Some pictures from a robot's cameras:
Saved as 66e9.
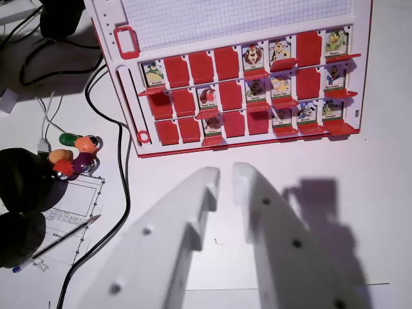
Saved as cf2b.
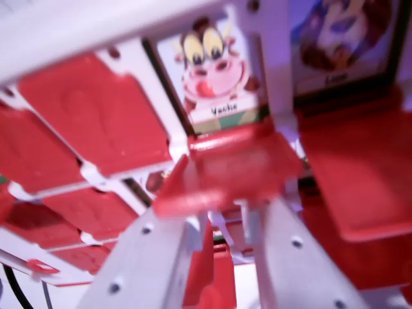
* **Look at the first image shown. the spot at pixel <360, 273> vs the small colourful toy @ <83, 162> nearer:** the spot at pixel <360, 273>
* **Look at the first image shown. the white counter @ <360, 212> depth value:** 264 mm
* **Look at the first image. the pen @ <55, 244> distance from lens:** 315 mm
